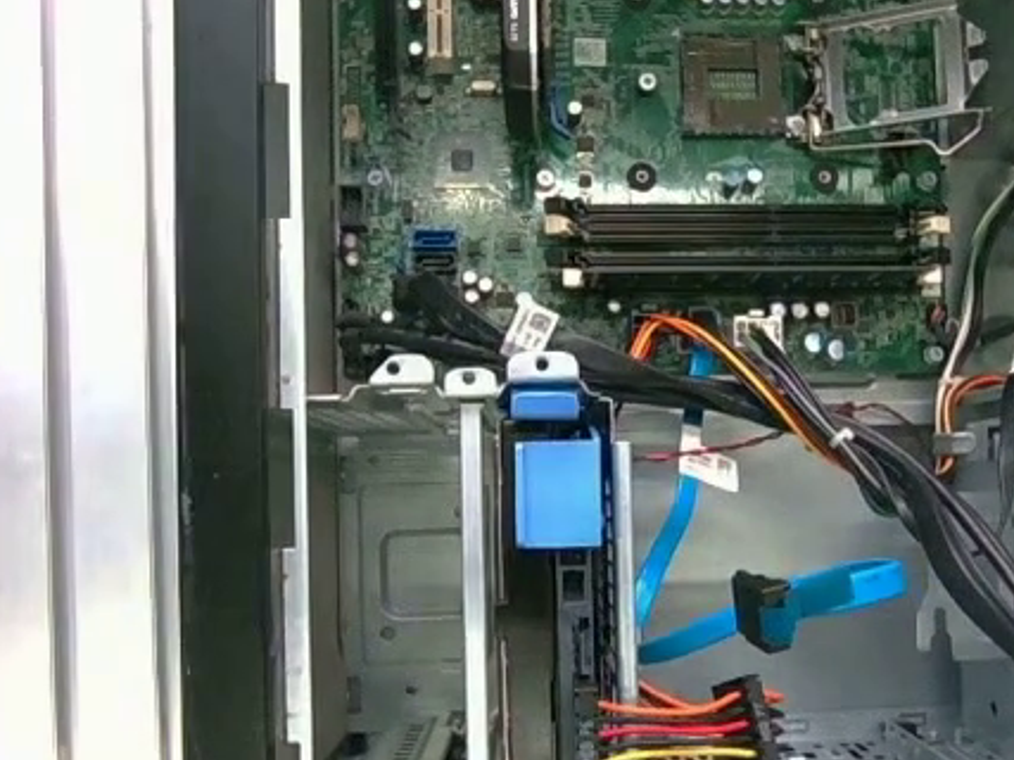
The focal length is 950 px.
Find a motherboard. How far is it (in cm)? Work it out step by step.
Location: (637, 96)
Opposite edges: (338, 128), (946, 128)
Apparent size = 946 − 338 = 608 px
Actual size ≈ 23.9 cm
Distance = focal length × actual size / apparent size = 950 × 23.9 / 608 = 37.3 cm
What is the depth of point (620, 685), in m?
0.240
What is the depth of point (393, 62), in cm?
36.8
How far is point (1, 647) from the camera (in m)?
0.372
